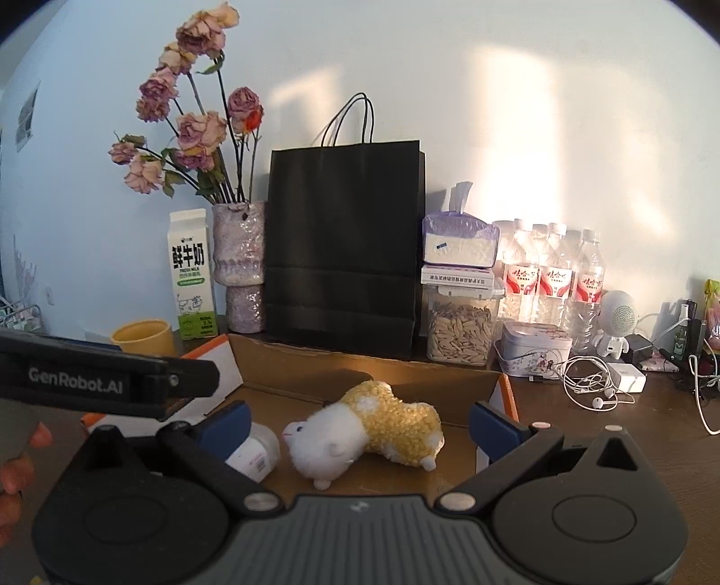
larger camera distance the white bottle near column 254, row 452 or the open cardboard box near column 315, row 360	The open cardboard box
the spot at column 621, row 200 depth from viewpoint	437 millimetres
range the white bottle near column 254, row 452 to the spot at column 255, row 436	15 millimetres
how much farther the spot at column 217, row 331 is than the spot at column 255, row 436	329 millimetres
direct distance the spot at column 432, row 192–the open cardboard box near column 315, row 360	361 millimetres
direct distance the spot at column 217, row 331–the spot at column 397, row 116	511 millimetres
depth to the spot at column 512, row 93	437 millimetres
